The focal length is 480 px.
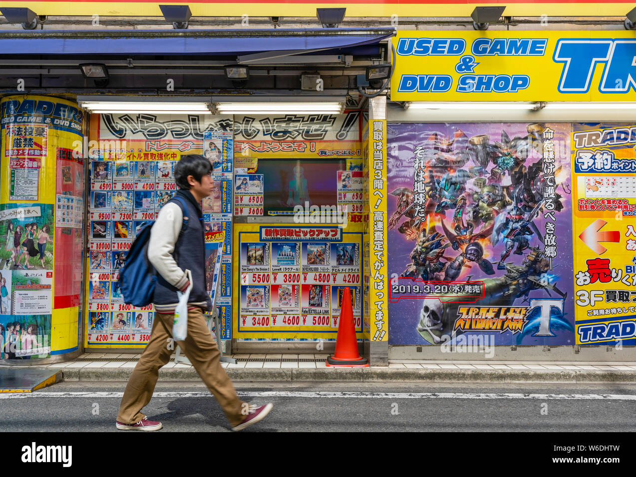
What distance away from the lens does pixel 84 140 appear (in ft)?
24.8

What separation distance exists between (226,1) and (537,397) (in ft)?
23.2

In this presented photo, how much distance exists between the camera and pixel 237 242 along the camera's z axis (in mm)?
7620

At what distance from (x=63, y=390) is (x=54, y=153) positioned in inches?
137

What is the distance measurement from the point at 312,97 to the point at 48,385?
5057 mm

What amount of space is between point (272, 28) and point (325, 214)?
115 inches

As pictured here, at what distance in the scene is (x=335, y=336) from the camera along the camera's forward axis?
7.56 m

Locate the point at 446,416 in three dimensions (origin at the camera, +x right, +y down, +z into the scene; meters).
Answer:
(1.24, 1.71, 4.58)

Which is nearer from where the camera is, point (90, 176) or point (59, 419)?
point (59, 419)

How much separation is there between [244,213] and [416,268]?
2.85m

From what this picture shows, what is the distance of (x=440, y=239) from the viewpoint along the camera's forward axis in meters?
7.33

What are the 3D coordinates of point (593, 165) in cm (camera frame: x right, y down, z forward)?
(426, -112, 733)

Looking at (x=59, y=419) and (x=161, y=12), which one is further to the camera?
(x=161, y=12)

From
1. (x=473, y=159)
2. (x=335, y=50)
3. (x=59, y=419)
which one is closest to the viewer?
(x=59, y=419)

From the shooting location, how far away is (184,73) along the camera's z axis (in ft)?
22.2

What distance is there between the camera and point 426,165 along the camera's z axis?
24.2 ft

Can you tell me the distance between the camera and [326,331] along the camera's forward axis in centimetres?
757

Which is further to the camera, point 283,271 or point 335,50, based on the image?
point 283,271

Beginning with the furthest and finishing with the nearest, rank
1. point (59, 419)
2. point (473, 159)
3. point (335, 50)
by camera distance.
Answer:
point (473, 159), point (335, 50), point (59, 419)

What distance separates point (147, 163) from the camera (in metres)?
7.66

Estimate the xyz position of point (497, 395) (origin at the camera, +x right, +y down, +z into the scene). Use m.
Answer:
(2.04, 1.78, 5.39)

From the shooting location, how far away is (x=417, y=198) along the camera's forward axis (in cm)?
735

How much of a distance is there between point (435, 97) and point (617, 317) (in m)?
4.31
